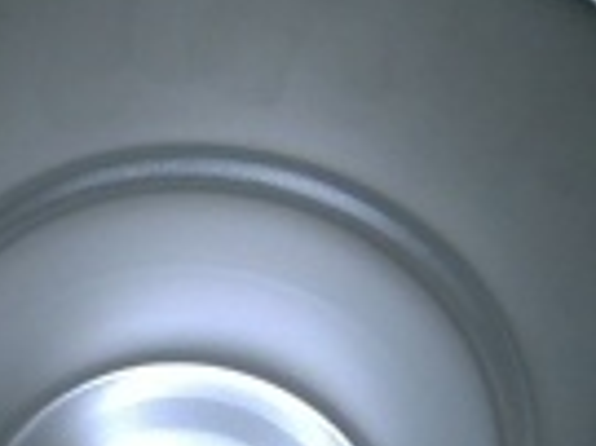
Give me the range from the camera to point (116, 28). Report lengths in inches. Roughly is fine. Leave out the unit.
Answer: 4
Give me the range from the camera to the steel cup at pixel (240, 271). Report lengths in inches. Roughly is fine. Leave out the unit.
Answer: 5
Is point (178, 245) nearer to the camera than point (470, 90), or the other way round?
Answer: point (470, 90)
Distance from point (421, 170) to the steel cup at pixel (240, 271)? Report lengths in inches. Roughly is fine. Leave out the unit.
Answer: 1
